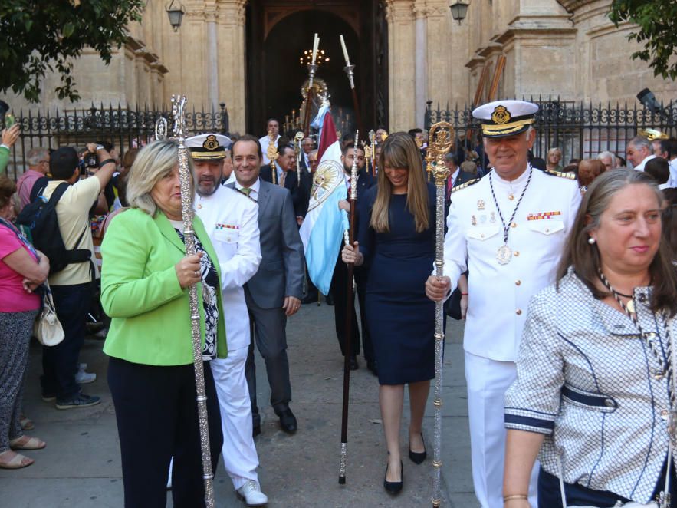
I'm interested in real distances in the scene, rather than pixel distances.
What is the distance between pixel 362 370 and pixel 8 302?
10.8 feet

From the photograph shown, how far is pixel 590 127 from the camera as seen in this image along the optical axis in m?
13.3

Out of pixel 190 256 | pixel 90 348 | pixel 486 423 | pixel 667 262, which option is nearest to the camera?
pixel 667 262

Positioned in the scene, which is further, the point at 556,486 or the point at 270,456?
the point at 270,456

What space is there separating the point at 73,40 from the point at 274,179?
8.79 ft

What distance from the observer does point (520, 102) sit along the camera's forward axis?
3.86 meters

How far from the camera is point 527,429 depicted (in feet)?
8.31

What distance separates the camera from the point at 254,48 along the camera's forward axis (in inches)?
904

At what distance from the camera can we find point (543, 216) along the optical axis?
3797mm

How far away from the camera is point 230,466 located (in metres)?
4.63

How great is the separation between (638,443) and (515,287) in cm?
140

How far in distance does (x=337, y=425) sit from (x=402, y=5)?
16.6 meters

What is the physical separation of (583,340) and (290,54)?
98.4 ft

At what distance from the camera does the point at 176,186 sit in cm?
347

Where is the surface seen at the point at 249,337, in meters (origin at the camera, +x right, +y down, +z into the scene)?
(-0.52, 0.49, 4.87)

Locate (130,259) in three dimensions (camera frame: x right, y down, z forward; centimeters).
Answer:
(-84, 2, 333)

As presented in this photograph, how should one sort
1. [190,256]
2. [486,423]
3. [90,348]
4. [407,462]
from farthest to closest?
[90,348] > [407,462] > [486,423] > [190,256]

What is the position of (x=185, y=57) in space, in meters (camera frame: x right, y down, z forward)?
(-3.78, -4.84, 20.33)

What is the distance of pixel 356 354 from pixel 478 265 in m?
4.10

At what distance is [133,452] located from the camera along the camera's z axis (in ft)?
11.3

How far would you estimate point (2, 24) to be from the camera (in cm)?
739

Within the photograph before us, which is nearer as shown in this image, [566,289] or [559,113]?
[566,289]

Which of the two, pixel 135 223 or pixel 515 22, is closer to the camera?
pixel 135 223
